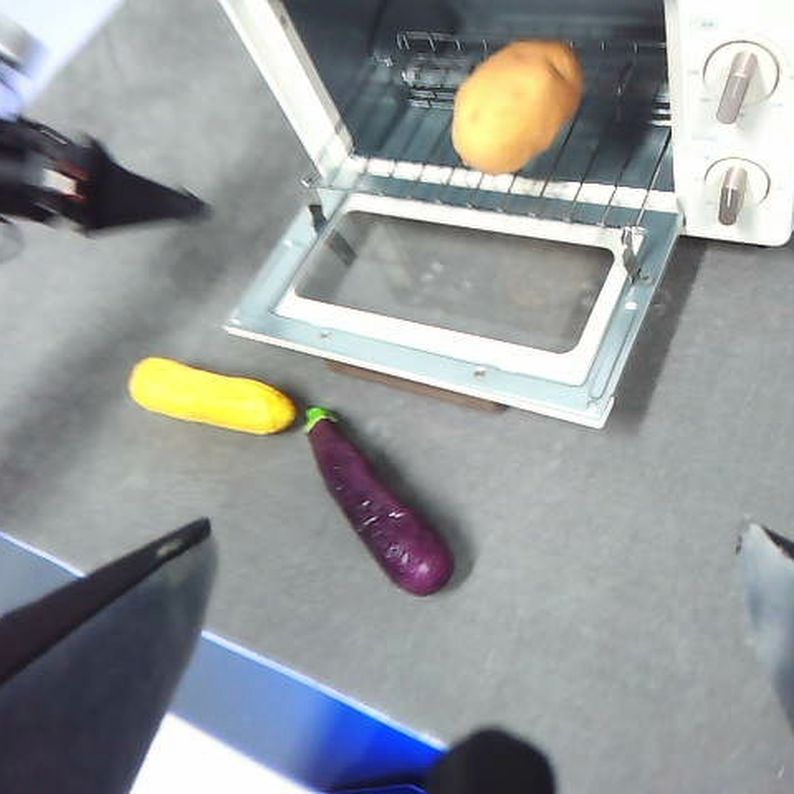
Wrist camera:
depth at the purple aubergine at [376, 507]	44.0 centimeters
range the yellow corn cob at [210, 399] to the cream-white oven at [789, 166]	39.9 centimeters
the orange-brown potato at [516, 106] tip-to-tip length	9.1 centimeters
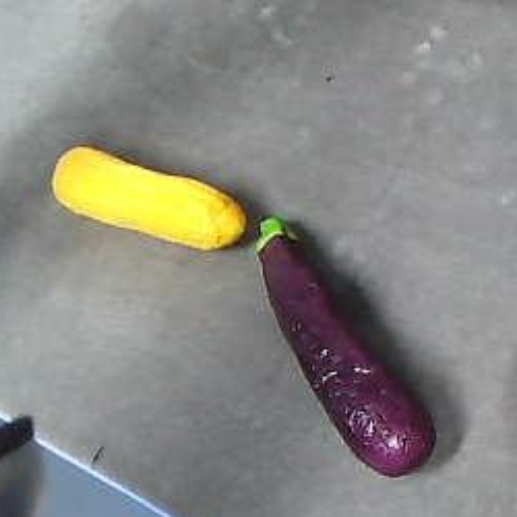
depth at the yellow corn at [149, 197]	51.6 centimeters
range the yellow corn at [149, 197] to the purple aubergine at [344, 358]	16.5 centimeters
